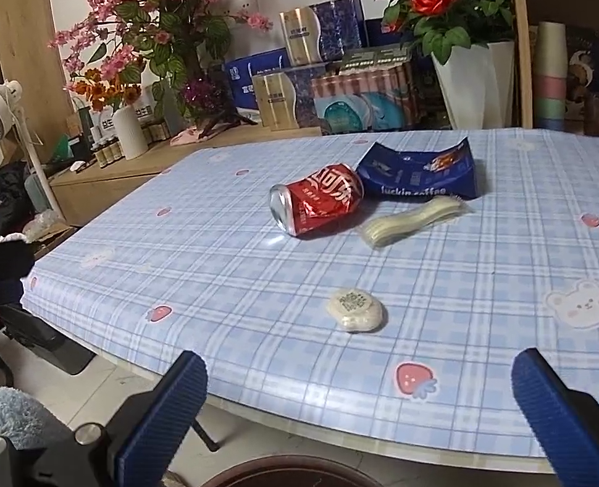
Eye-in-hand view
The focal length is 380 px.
Input: I want to know how far the surface at x=573, y=76 is from the surface at x=304, y=274.
Output: 764 millimetres
Input: I want to know how far the surface at x=370, y=341 is from the surface at x=106, y=29.
Output: 1268 millimetres
Input: I want to know how far the surface at x=42, y=246 is from the surface at x=188, y=283.
Output: 966 millimetres
Input: How far is the surface at x=370, y=341 from where the picture was taken?
Output: 272 millimetres
Input: Find the depth of the surface at x=573, y=76.
Output: 625 millimetres
Input: What's the camera-distance offset of the surface at x=146, y=69 beyond the surface at x=188, y=283?
Output: 893 millimetres
Input: Which of the surface at x=304, y=274 or the surface at x=42, y=246 is the shorter distance from the camera?
Output: the surface at x=304, y=274
